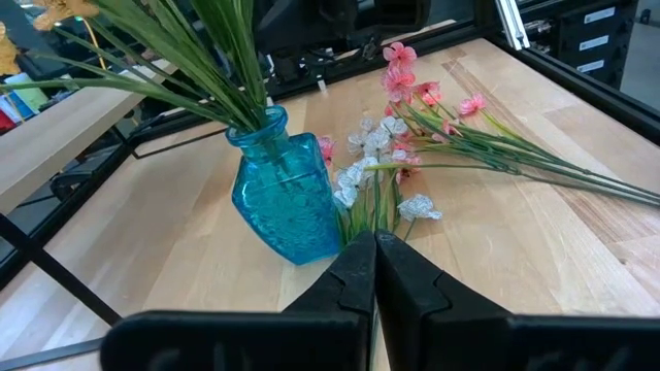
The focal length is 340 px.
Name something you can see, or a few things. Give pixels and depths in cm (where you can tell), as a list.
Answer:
- white-flowered stem (376, 155): 36.2 cm
- teal glass vase (284, 201)

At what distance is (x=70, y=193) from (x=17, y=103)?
1.939 m

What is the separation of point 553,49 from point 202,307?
2.273ft

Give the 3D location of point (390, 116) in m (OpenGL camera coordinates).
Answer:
(0.068, 0.085, -0.394)

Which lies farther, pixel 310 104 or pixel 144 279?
pixel 310 104

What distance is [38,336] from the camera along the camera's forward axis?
0.321m

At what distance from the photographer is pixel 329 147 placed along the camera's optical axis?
1.430ft

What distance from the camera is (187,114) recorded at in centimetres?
71.0

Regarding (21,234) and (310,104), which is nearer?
(21,234)

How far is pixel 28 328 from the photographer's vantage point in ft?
1.101

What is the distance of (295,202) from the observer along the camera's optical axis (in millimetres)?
253

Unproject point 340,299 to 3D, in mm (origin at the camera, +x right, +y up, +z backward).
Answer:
(1, -21, -62)

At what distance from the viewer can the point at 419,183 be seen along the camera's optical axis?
1.083 ft

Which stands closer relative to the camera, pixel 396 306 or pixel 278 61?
pixel 396 306

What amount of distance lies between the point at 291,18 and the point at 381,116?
0.279m

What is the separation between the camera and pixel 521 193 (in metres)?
0.280

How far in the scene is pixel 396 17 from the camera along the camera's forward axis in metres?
0.235

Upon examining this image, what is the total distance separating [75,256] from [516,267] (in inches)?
19.50
